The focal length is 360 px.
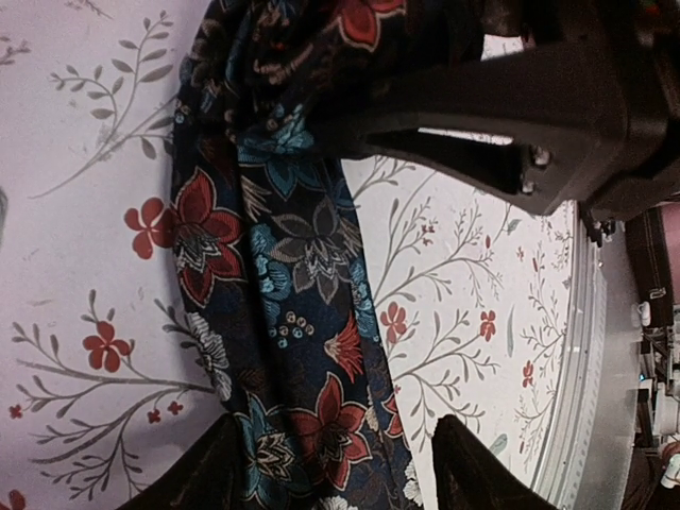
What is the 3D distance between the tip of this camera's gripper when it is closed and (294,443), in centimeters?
1.5

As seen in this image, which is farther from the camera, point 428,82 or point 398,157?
point 398,157

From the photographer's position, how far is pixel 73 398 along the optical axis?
7.1 cm

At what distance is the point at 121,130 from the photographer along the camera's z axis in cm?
9.2

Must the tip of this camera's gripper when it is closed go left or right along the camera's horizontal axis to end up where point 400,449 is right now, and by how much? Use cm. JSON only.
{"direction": "right", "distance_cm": 2.4}

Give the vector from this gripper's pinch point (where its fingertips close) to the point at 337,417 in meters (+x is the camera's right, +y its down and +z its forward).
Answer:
(0.000, 0.000, 0.011)

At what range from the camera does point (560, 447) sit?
0.231m

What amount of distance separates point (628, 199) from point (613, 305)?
45.1 centimetres

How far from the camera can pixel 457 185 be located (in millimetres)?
190

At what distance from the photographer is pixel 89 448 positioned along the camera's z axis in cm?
7.0

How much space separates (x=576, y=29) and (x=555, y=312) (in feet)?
0.802

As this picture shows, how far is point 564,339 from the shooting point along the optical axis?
0.256 meters

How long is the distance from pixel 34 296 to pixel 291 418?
79mm

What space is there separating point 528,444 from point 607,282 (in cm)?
31.1

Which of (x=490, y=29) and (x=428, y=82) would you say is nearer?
(x=428, y=82)

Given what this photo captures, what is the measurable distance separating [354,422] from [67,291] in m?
0.093

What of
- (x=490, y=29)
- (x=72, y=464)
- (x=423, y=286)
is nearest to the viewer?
(x=72, y=464)

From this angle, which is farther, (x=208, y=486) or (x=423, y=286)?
(x=423, y=286)

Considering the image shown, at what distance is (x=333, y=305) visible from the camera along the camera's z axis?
0.110 m

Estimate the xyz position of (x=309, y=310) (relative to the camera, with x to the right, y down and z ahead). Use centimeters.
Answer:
(-0.8, 1.8, 10.5)

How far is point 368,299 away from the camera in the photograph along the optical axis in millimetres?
124

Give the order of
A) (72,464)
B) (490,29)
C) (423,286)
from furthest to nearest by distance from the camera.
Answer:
(423,286) → (490,29) → (72,464)

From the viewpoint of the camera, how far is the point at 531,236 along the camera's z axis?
24.3 centimetres

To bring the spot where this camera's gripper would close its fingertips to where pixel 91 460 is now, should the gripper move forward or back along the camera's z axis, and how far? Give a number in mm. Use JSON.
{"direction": "back", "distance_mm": 24}

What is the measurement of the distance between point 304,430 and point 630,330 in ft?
2.136

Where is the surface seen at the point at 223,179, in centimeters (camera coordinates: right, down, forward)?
(-3.3, -2.1, 10.0)

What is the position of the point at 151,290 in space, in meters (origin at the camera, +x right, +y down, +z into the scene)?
(-0.051, 0.011, 0.091)
